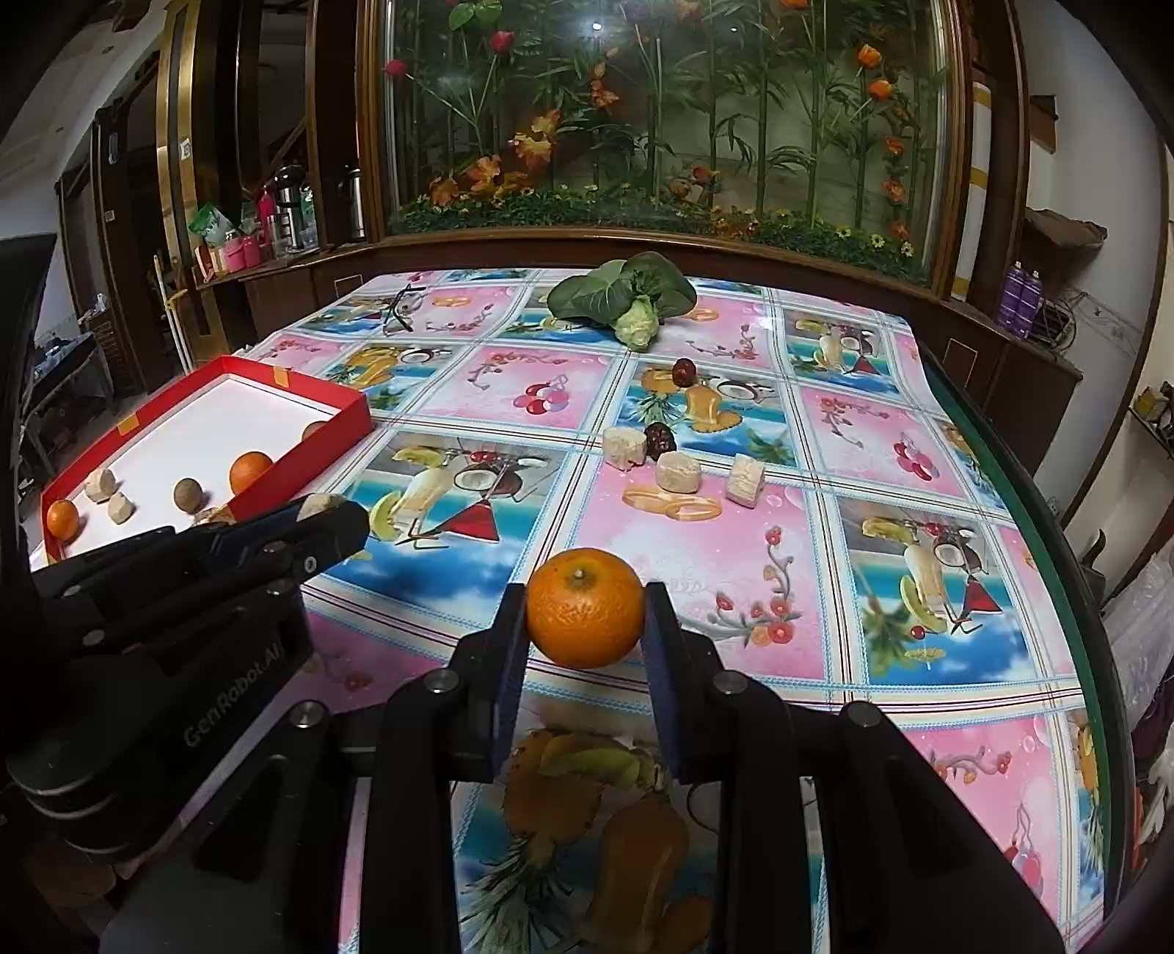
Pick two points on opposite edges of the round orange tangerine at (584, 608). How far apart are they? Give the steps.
Actual size ~ 2.7 cm
Edges: (527, 608), (644, 608)
Apparent size = 644 - 527 = 117 px
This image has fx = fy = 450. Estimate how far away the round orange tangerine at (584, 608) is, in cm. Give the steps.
Depth = focal length * actual size / apparent size = 450 * 2.7 / 117 = 10.4 cm
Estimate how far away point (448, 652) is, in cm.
16.4
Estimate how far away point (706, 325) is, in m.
0.42
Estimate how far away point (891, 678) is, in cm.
14.6
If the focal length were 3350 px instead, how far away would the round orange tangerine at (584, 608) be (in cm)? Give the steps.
Depth = focal length * actual size / apparent size = 3350 * 2.7 / 117 = 77.3 cm
